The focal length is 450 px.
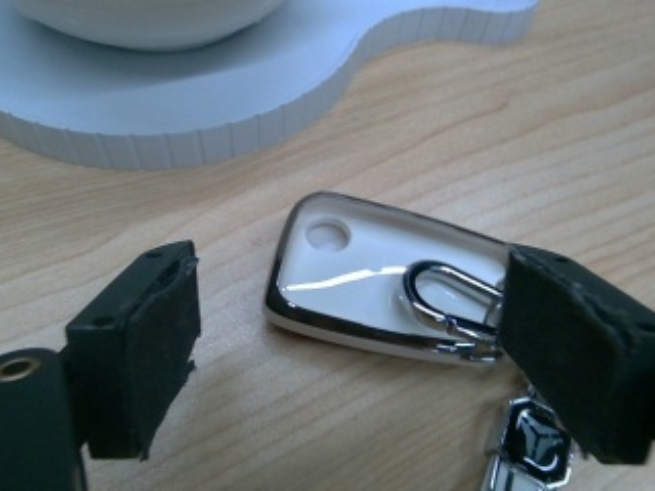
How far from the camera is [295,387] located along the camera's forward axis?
0.372 feet

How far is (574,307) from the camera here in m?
0.08

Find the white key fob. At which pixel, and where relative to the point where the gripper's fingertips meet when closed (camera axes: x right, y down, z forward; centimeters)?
[373,271], offset (0.9, 0.0, 1.4)

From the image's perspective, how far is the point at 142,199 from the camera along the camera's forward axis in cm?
14.0

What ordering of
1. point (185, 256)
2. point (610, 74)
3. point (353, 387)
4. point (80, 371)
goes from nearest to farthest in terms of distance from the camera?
point (80, 371) → point (185, 256) → point (353, 387) → point (610, 74)

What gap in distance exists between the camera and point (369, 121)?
0.559 ft

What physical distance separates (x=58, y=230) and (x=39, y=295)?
0.073 feet

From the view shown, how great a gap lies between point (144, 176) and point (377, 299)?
0.09 meters

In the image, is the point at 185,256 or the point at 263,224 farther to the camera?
the point at 263,224

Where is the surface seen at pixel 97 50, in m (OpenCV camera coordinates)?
(-0.084, -0.071, 0.157)

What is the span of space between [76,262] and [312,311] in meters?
0.07

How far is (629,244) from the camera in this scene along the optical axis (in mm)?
151

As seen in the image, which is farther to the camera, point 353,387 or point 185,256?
point 353,387

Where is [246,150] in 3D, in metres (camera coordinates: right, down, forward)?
(-0.028, -0.033, 0.154)

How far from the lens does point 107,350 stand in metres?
0.06

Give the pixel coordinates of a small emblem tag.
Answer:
[527,447]

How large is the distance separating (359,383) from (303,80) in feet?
0.35

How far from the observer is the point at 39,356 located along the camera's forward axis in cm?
6.3

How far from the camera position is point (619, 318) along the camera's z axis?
0.07 m
